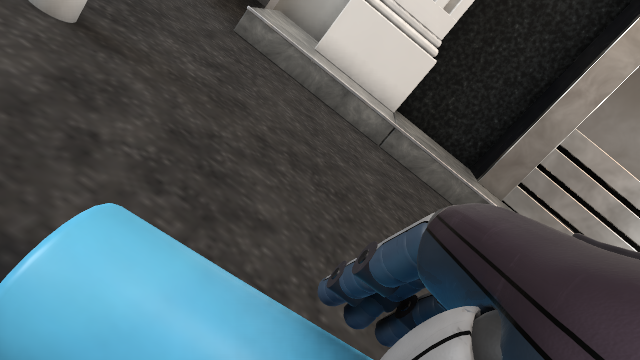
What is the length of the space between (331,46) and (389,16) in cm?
11.9

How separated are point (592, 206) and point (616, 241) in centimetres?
8.8

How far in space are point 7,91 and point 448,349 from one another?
0.281 metres

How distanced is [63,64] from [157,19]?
10.02 inches

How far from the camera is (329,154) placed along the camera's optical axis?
57.9cm

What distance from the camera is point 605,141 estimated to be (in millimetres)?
1017

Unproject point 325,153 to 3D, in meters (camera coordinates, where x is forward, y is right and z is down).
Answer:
(0.571, 0.007, -0.033)

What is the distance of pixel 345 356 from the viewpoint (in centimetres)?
14.3

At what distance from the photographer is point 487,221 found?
0.095 metres

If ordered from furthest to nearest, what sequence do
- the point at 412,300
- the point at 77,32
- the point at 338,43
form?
the point at 338,43 > the point at 77,32 > the point at 412,300

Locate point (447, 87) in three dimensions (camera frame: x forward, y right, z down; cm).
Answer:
(95.1, 26.3, -19.1)

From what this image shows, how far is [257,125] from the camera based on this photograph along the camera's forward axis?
1.602 feet

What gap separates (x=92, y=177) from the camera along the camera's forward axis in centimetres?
24.9

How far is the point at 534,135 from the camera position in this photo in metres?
0.871

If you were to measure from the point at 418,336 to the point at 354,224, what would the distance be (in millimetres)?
370

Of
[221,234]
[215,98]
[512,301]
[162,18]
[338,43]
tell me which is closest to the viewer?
[512,301]

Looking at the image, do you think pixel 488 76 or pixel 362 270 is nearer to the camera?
pixel 362 270

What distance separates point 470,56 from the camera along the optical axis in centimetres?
92.7

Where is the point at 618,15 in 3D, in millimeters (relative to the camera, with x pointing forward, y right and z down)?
(872, 564, -311)

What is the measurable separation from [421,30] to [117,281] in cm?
82.9

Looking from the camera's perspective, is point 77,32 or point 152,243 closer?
point 152,243

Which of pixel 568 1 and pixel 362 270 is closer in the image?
pixel 362 270

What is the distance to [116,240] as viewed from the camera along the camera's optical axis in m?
0.131
